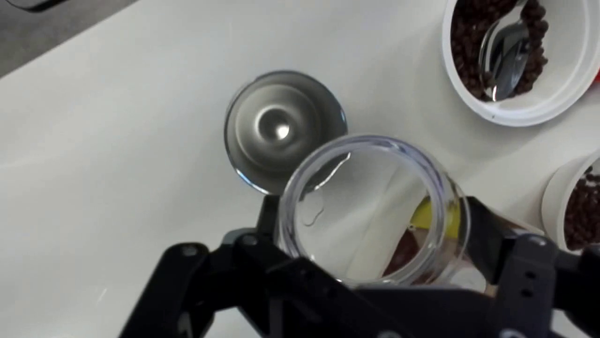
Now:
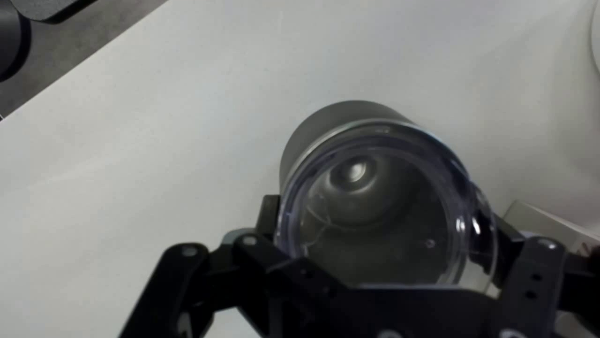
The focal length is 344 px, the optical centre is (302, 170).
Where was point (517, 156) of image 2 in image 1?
[399, 132]
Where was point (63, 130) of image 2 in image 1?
[47, 98]
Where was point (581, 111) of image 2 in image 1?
[440, 102]
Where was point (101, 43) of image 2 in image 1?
[51, 47]
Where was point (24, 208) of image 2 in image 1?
[5, 163]
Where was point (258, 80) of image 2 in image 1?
[211, 67]
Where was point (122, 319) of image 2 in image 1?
[86, 263]
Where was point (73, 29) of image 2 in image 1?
[22, 31]
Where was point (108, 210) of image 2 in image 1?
[81, 166]
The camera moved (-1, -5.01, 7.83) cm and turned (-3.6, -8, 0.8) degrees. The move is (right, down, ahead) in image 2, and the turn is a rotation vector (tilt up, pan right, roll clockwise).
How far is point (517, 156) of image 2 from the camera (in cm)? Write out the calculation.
Match in image 1: (399, 132)
Lens distortion: small
With the camera's turn undone = (399, 132) rotated by (3.6, 8, -0.8) degrees = (454, 106)
Shift in x = 454 - 517 = -63 px
Pixels from centre = 454 - 302 = 152 px
Depth = (focal length * move right - pixels from centre * move ahead) / shift = (344 * (-1) - 152 * 7.83) / (-63) = (-344 - 1190.16) / (-63) = -1534.16 / (-63) = 24.4 cm
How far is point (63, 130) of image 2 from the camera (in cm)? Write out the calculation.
Match in image 1: (47, 98)
Lens distortion: small
With the camera's turn undone = (47, 98) rotated by (3.6, 8, -0.8) degrees = (111, 85)
Shift in x = 111 - 63 = 48 px
Pixels from centre = 111 - 302 = -191 px
Depth = (focal length * move right - pixels from centre * move ahead) / shift = (344 * (-1) - (-191) * 7.83) / 48 = (-344 - (-1495.53)) / 48 = 1151.53 / 48 = 24.0 cm
